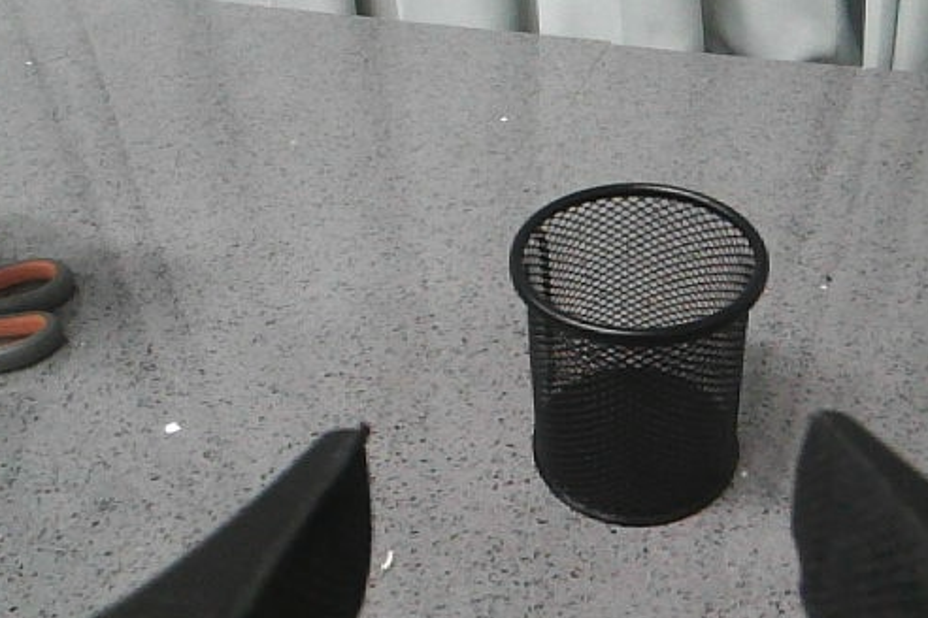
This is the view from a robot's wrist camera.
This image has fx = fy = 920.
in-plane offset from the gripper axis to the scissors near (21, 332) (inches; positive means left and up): 10, -5
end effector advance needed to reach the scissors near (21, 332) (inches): 11
